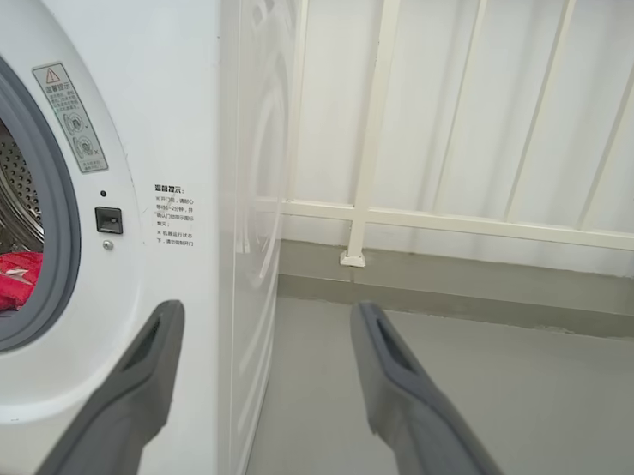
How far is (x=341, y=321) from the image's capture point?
111.4 centimetres

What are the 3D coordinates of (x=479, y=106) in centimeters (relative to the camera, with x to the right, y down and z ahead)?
(42.2, -34.6, 122.8)

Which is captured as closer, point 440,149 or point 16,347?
point 16,347

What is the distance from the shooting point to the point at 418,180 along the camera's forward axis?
51.00 inches

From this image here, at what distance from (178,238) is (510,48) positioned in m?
1.158

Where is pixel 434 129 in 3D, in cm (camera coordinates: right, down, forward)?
(31.4, -29.7, 125.2)

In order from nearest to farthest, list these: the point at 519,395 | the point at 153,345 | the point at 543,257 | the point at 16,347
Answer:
the point at 153,345 < the point at 16,347 < the point at 519,395 < the point at 543,257

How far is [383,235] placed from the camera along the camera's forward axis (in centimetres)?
140.3

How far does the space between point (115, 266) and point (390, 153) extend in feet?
3.421

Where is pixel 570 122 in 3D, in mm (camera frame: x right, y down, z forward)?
(654, -299, 1228)

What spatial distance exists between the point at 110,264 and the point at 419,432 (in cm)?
33.0

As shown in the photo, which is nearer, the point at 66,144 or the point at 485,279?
the point at 66,144

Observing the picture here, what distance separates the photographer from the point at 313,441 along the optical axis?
0.718 m

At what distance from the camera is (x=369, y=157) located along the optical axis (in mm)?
1181

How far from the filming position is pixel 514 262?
141.9cm

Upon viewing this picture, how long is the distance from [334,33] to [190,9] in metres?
1.002

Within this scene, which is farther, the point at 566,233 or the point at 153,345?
the point at 566,233

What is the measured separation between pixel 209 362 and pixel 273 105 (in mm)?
301

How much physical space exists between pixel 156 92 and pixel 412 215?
1.042m

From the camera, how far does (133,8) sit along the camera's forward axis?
10.23 inches

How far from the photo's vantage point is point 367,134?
1162mm

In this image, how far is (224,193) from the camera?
31.4cm

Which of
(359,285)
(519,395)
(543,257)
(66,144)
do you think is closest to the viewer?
(66,144)
